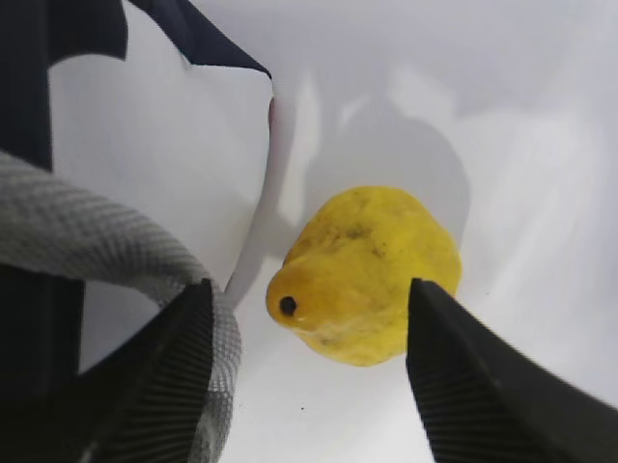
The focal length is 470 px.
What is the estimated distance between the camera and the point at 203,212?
169 mm

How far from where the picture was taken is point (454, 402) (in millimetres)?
87

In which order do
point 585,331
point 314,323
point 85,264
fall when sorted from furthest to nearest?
point 585,331, point 314,323, point 85,264

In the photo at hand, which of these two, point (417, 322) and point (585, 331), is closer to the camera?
point (417, 322)

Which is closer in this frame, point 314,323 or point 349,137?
point 314,323

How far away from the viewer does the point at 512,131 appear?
0.706ft

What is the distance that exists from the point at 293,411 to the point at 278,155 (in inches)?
5.00

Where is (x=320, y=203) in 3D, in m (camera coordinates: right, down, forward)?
(0.004, -0.006, 0.234)

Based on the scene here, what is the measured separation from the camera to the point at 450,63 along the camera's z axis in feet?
0.728

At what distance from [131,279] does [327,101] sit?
0.493ft

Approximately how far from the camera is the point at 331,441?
0.230 meters

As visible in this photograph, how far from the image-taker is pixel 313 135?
235 millimetres

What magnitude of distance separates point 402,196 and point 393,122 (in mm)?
58

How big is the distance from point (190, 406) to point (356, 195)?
0.338 ft

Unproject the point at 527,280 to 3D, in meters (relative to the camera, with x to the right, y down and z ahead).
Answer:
(0.096, 0.029, 0.212)

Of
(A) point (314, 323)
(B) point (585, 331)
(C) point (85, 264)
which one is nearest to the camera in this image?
(C) point (85, 264)

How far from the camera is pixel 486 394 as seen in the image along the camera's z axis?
73mm

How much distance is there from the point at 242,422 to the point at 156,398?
17.5 centimetres

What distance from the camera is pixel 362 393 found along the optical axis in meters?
0.227

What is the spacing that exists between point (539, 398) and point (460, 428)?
0.019m

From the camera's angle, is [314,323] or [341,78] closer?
[314,323]

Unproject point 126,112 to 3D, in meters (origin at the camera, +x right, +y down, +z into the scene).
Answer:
(-0.051, -0.028, 0.132)

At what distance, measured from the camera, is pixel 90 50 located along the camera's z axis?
121mm
